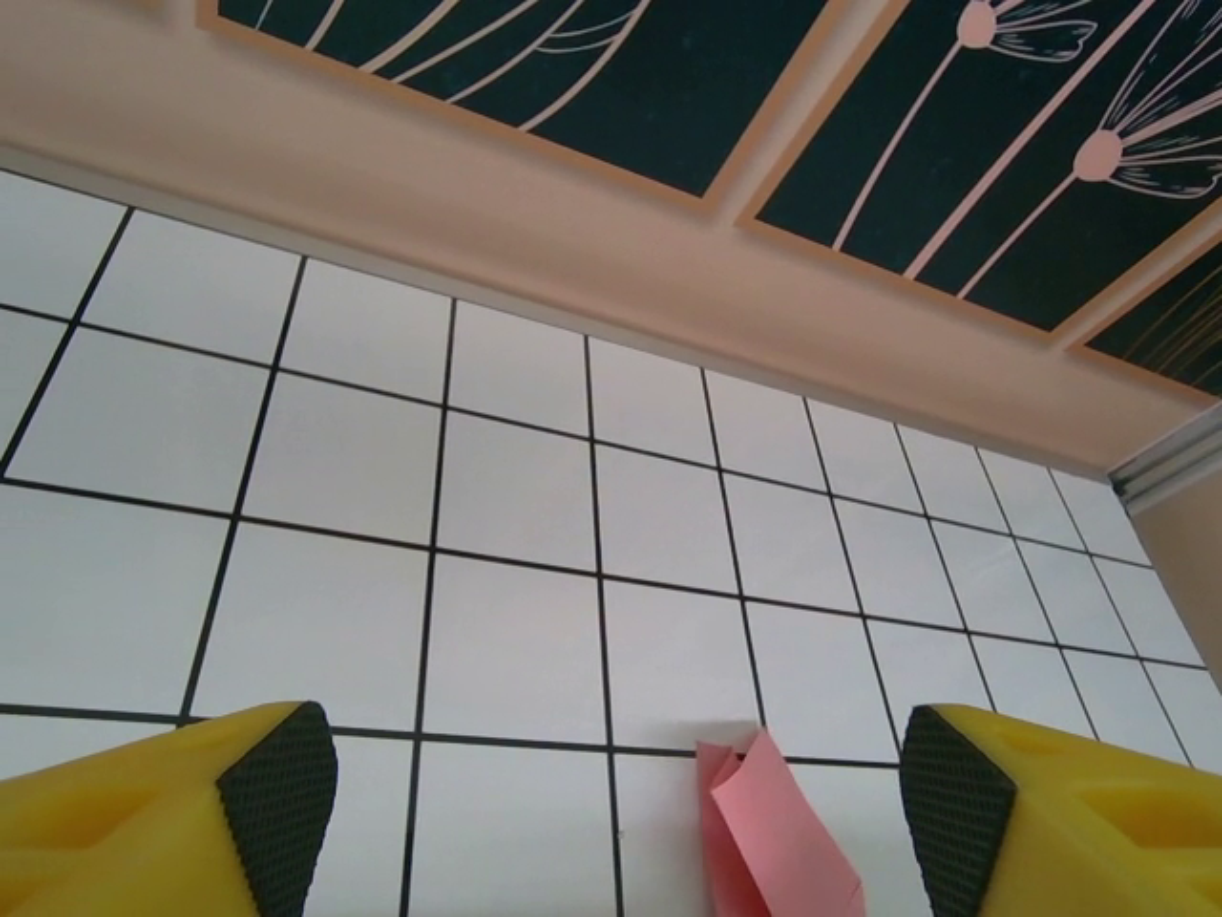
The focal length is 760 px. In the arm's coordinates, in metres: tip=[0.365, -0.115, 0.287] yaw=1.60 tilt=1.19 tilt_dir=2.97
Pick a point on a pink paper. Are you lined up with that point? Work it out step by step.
Pink paper: pixel (774, 864)
Where the gripper would land if it went straight down: below the picture
Error right in the picture ≈ 0.219 m
Error up in the picture ≈ 0.050 m
Picture right, in the arm's axes = (cos(yaw), sin(yaw)) = (cos(1.60), sin(1.60)) = (-0.029, 1.000)
Picture up, in the arm's axes = (-sin(yaw), cos(yaw)) = (-1.000, -0.029)
Move = error right × picture right + error up × picture up = 0.219 × (-0.029, 1.000) + 0.050 × (-1.000, -0.029) = (-0.056, 0.218) m
Target = tip + move = (0.365, -0.115) + (-0.056, 0.218) = (0.309, 0.103) m
Length of the move = √((-0.056)² + 0.218²) = 0.225 m
Lined up (within 0.02 m)? 0.225 ≥ 0.02, so no
